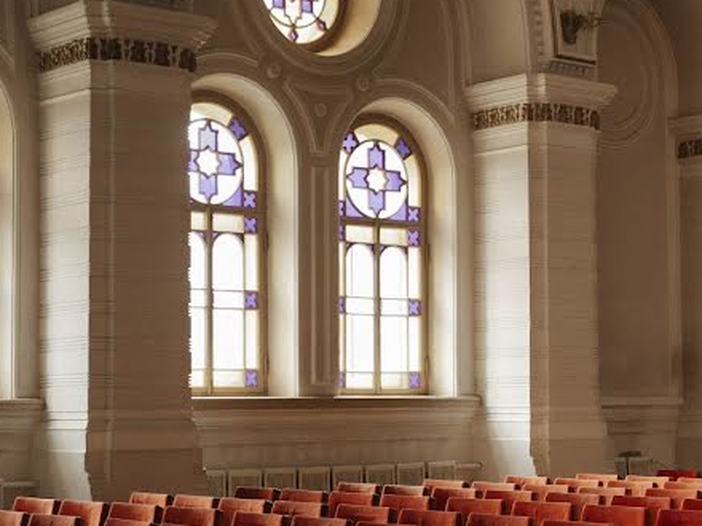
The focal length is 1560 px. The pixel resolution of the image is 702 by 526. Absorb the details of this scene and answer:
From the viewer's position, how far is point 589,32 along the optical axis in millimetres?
16025

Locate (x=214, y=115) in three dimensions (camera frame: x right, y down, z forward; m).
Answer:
(-1.30, -1.40, 14.90)

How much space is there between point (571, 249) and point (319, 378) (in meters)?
2.98

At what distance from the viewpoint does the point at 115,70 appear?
1270cm

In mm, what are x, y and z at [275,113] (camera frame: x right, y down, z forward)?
(-726, -1431, 15045)

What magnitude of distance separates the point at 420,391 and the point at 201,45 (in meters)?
4.64

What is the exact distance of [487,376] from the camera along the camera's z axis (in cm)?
1598

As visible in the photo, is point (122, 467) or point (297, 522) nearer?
point (297, 522)

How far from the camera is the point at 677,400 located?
17588 millimetres

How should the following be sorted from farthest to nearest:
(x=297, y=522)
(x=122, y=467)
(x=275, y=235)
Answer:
(x=275, y=235), (x=122, y=467), (x=297, y=522)

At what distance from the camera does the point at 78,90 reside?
42.1ft

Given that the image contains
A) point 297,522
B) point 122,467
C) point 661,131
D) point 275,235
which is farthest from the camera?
point 661,131

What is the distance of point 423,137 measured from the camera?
16352 millimetres

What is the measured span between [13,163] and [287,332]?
3208 mm

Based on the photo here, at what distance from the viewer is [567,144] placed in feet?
51.9

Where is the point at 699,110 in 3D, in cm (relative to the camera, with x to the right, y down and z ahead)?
(396, -173, 1769)

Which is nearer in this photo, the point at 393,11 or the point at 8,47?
the point at 8,47

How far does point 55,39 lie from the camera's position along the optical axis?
1310 cm

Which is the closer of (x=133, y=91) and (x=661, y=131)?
(x=133, y=91)

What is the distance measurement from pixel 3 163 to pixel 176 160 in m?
1.50

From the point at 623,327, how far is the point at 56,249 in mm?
7149

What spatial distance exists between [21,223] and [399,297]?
14.5 feet

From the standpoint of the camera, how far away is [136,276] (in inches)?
503
